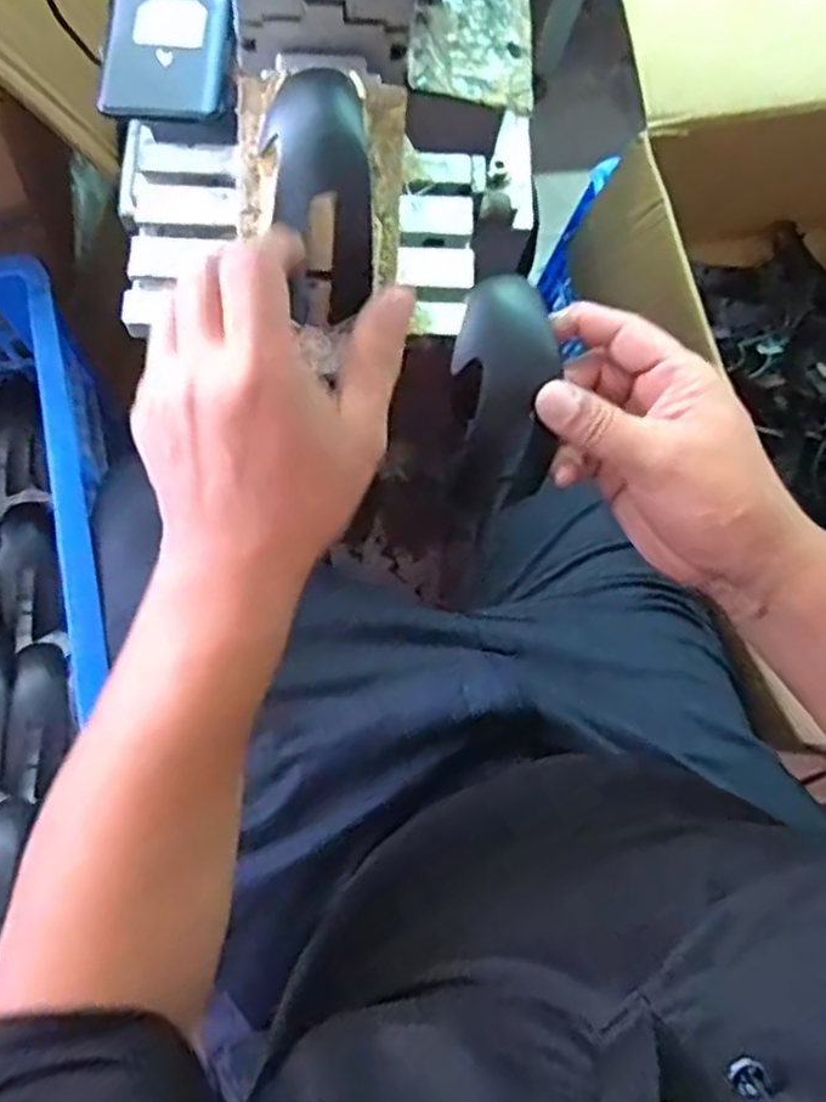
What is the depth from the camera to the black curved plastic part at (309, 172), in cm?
38.9
